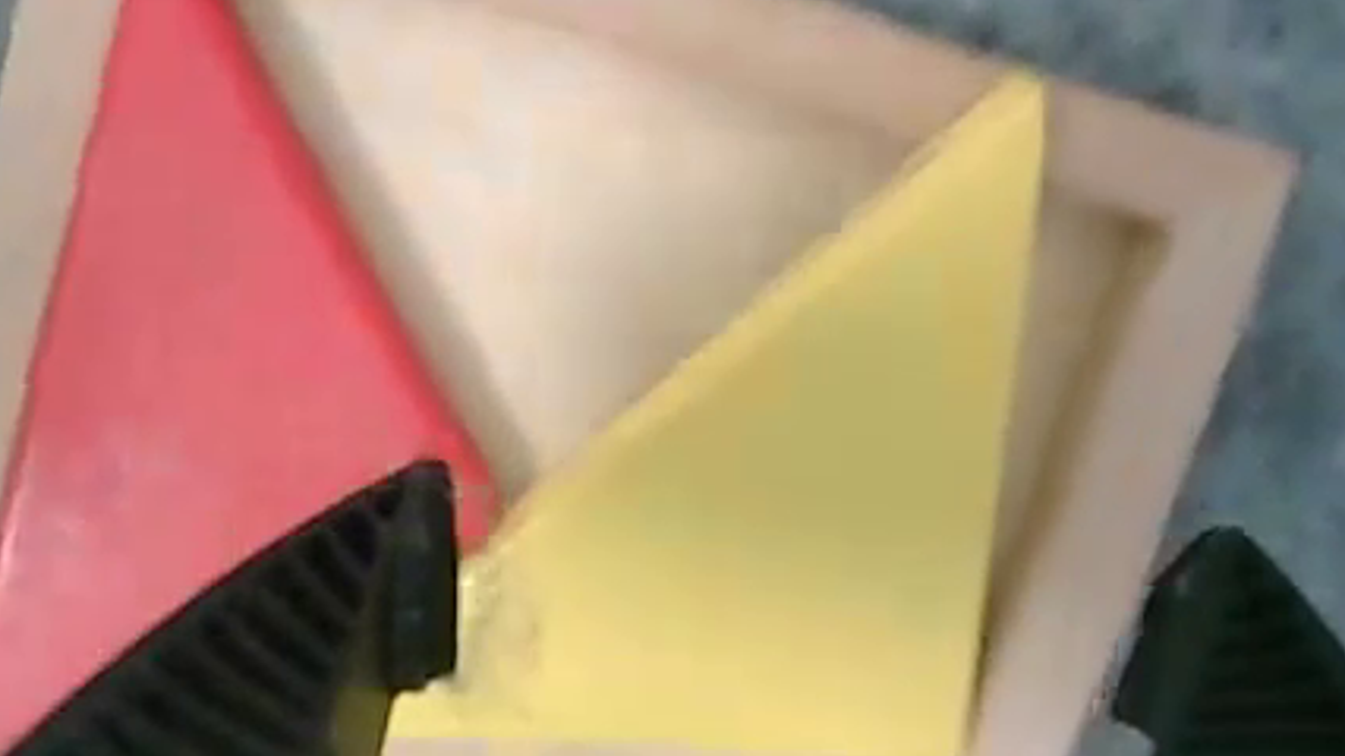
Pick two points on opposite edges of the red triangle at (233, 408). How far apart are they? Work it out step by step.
Actual span: about 4.9 cm
Edges: (34, 360), (489, 471)
Span in pixels = sqrt((489 - 34)^2 + (471 - 360)^2) = 468 px
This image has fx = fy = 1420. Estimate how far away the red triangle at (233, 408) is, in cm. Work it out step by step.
Distance from the camera = focal length * actual span / span in pixels = 1420 * 4.9 / 468 = 14.9 cm
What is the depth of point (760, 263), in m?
0.145
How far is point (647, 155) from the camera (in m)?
0.144
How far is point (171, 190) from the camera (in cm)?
14.5
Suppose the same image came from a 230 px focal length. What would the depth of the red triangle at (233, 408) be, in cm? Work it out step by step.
Distance from the camera = focal length * actual span / span in pixels = 230 * 4.9 / 468 = 2.4 cm
